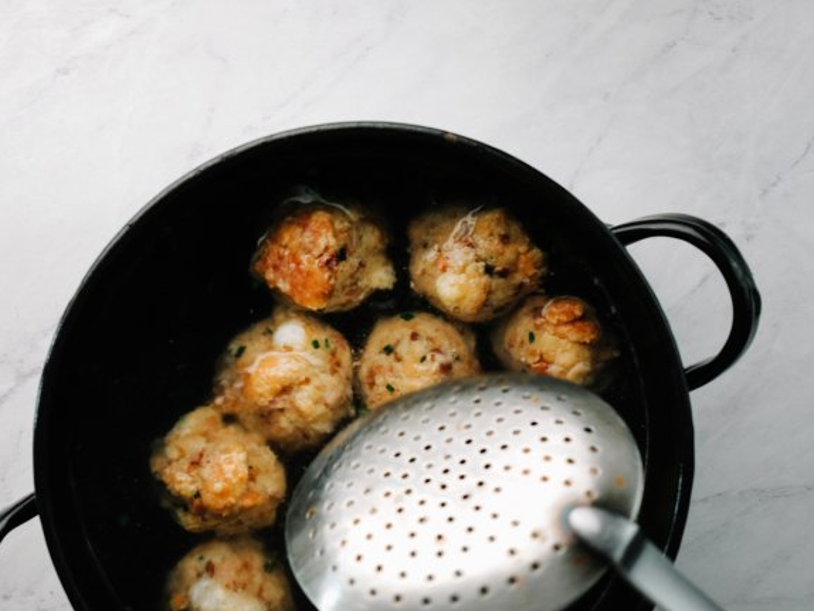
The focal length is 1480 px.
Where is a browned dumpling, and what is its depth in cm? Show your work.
Position in the image: (287, 380)
Endpoints: (224, 352), (353, 408)
Size in pixels = sqrt((353 - 224)**2 + (408 - 352)**2) = 141 px
True size ~ 6.1 cm
Distance = focal length * true size / size in pixels = 1480 * 6.1 / 141 = 64.0 cm
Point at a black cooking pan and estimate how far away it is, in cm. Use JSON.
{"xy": [169, 373], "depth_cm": 65.5}
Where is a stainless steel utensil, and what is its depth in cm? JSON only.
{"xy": [491, 523], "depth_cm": 55.6}
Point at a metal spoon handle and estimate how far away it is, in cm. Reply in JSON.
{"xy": [692, 608], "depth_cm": 50.3}
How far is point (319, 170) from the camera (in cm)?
64.5
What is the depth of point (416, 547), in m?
0.562
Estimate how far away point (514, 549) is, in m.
0.550
